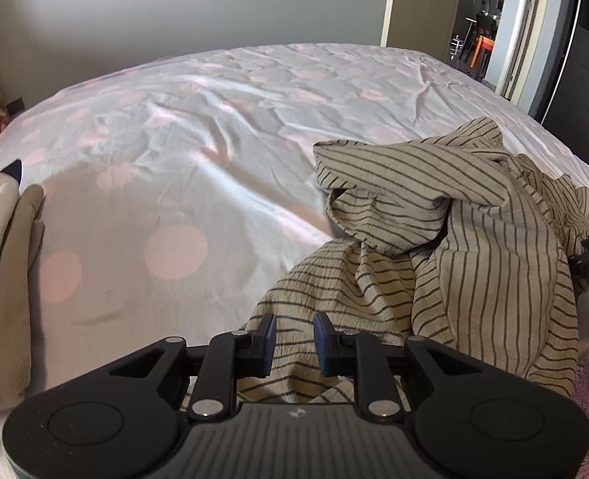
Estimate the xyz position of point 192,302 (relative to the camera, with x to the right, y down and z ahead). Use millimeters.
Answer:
(-94, 57, 260)

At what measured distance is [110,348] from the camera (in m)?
0.220

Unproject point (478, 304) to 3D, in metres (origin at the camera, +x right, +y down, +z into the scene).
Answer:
(0.149, 0.052, 0.205)

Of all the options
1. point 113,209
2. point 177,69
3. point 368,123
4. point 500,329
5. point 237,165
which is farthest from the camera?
point 177,69

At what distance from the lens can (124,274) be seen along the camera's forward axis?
270mm

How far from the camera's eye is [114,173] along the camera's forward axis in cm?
37.4

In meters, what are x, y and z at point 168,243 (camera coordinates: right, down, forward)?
(-0.134, 0.004, 0.299)

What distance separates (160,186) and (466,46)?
173.72 inches

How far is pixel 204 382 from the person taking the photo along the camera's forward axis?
69 mm

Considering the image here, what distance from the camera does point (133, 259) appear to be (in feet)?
0.929

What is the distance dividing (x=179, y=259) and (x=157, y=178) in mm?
146

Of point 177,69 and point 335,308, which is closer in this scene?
point 335,308

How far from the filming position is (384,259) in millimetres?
265

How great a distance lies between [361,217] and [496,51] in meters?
3.425

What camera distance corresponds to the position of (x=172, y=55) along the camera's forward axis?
1378 mm

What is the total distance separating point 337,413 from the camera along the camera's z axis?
0.057m

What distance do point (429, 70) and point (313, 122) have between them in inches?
26.67

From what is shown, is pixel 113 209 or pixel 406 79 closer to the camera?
pixel 113 209

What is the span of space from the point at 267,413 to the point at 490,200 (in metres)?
0.246

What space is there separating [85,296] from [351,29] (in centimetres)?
193.7

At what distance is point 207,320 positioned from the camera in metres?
0.250

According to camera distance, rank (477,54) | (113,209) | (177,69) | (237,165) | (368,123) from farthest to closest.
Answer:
(477,54)
(177,69)
(368,123)
(237,165)
(113,209)

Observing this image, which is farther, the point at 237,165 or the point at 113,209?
the point at 237,165
